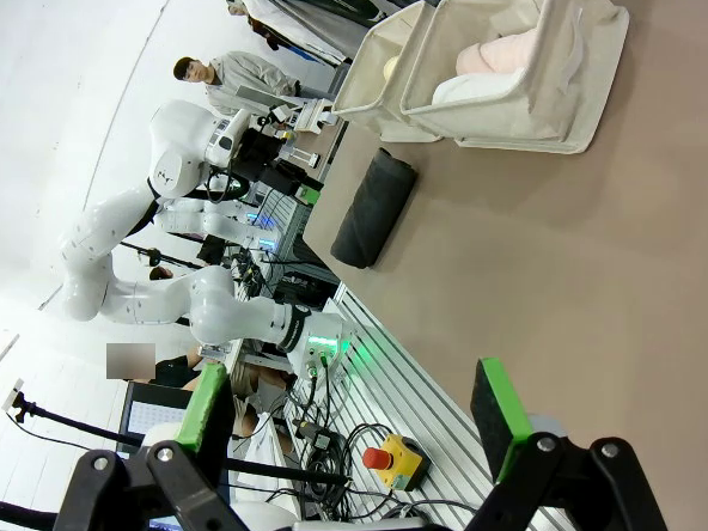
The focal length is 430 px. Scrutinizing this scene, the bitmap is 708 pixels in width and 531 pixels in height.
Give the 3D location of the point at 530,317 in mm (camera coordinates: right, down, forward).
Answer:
(188, 55, 439)

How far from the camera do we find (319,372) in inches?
43.32

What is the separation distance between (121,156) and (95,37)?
1.260 metres

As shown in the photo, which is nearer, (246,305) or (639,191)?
(639,191)

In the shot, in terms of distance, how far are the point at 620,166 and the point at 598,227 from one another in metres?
0.069

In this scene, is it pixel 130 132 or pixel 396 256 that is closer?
pixel 396 256

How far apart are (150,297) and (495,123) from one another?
0.763m

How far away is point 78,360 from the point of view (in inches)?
124.70

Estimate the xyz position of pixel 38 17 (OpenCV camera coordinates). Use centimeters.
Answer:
(-315.5, -248.2, 301.8)

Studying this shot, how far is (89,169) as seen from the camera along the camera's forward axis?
368.1 centimetres

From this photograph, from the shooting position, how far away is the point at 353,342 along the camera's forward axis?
3.538ft

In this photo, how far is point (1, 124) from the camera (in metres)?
3.202

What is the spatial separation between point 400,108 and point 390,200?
6.30 inches

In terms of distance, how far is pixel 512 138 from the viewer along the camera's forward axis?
476 mm

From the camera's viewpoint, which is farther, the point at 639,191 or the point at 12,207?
the point at 12,207

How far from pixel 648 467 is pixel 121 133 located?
176.77 inches

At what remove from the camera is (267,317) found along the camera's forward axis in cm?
105.1

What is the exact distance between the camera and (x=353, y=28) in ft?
5.803

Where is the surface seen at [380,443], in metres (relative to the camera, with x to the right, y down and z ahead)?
(0.055, 0.362, 0.842)

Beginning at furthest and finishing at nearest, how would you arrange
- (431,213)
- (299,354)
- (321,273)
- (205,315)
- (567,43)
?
(321,273) > (299,354) > (205,315) > (431,213) > (567,43)

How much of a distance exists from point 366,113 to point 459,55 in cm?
21.8

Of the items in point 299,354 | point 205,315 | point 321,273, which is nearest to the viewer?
point 205,315

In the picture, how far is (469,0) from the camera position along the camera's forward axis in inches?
22.11
